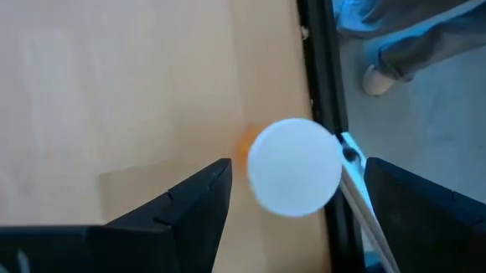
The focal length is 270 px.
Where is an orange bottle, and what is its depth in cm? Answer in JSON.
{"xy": [292, 166], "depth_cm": 12.1}
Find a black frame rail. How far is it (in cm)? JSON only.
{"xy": [323, 97], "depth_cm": 19.7}
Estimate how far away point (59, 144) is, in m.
0.153
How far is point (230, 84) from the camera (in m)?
0.181
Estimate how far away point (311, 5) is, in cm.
19.3
